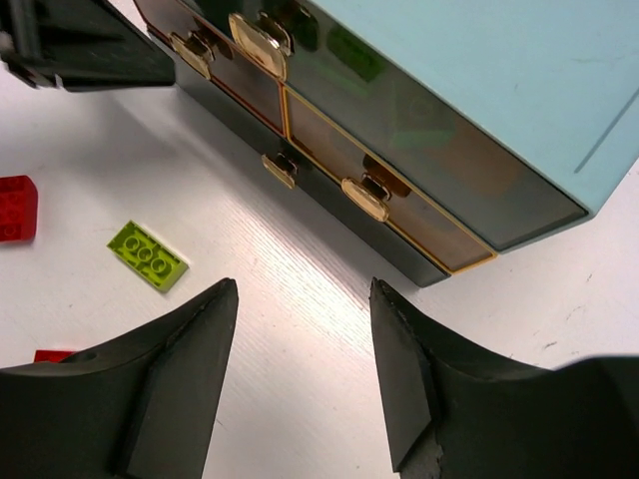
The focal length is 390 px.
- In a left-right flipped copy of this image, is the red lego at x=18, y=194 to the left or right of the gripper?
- right
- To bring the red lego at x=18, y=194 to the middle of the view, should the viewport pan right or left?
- left
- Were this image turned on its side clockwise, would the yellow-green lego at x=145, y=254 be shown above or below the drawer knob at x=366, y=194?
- above
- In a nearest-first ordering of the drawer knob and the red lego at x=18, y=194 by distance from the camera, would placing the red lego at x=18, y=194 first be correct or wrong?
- wrong
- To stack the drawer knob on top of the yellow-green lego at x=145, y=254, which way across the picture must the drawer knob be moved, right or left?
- left
